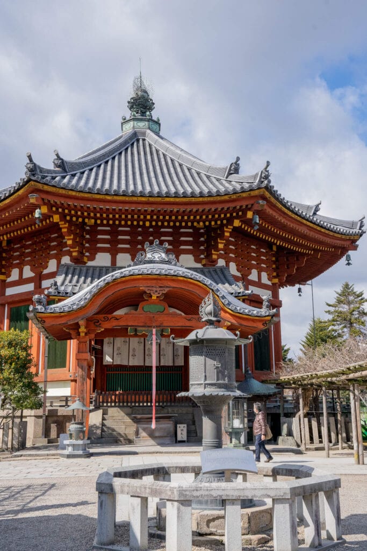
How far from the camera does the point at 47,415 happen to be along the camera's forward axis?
47.8 feet

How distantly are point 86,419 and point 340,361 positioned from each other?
656 centimetres

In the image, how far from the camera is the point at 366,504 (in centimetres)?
739

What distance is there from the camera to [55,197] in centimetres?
1464

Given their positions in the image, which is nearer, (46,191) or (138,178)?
(46,191)

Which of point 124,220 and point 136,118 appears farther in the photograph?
point 136,118

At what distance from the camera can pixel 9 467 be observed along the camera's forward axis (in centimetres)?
1105

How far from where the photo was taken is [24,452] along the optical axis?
41.9 feet

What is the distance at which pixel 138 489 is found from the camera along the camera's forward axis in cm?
534

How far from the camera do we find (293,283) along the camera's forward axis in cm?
2295

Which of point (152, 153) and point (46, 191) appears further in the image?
point (152, 153)

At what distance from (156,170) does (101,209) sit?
15.7 feet

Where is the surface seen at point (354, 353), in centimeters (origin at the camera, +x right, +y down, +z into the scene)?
(396, 181, 1198)

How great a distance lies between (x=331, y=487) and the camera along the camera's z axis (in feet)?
18.9

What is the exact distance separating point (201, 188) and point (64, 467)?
9.66 m

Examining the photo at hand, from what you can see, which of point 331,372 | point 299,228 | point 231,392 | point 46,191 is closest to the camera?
point 231,392

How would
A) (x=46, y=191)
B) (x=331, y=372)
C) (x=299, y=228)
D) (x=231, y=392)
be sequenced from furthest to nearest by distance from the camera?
(x=299, y=228), (x=46, y=191), (x=331, y=372), (x=231, y=392)

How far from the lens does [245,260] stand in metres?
18.0

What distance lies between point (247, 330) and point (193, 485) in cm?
936

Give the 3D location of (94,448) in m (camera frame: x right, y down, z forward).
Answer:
(-2.33, 4.50, 13.53)

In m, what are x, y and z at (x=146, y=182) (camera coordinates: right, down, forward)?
(-1.22, -3.09, 17.30)

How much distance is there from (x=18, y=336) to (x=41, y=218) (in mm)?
3637

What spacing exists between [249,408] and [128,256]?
6.23 meters
